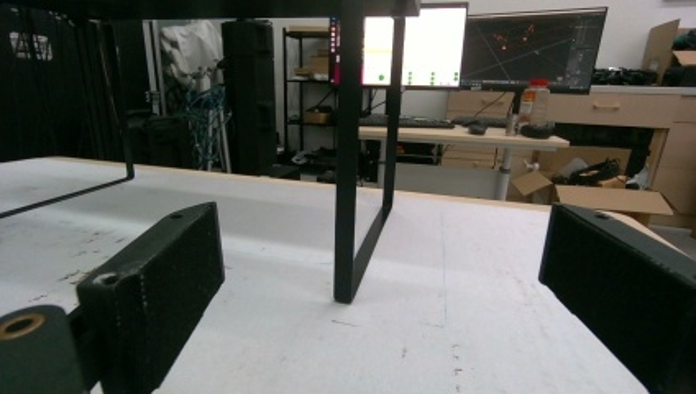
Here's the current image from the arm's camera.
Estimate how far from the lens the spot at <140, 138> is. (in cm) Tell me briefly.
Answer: From where the picture was taken, the spot at <140, 138> is about 191.2 centimeters away.
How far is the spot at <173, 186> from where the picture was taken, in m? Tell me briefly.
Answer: From the viewpoint of this photo, the spot at <173, 186> is 0.467 meters away.
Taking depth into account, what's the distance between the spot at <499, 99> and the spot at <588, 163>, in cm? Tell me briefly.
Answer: From the spot at <499, 99> to the spot at <588, 163> it is 68.9 centimeters.
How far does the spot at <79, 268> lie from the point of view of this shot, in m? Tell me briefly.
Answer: The spot at <79, 268> lies at roughly 0.259 meters from the camera.
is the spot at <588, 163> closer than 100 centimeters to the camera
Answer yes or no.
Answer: no
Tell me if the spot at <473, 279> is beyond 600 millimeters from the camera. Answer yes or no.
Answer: no
